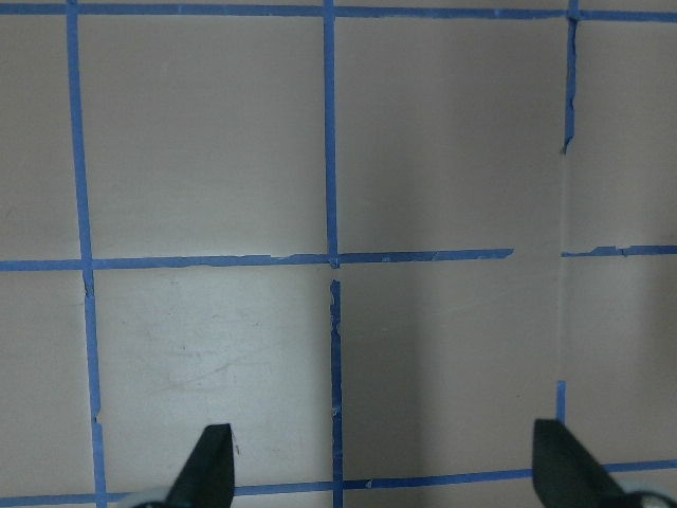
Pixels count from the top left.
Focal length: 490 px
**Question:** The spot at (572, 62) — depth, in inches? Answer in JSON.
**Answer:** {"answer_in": 19.6}

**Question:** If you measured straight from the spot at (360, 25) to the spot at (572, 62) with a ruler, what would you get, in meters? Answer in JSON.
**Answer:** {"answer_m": 0.219}

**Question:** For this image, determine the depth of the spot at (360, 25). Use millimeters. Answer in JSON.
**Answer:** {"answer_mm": 478}

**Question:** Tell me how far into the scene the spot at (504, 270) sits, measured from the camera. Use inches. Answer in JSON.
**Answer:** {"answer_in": 20.1}

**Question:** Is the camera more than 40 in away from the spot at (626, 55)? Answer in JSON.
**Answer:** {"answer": false}

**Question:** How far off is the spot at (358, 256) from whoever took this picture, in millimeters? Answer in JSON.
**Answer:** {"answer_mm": 498}

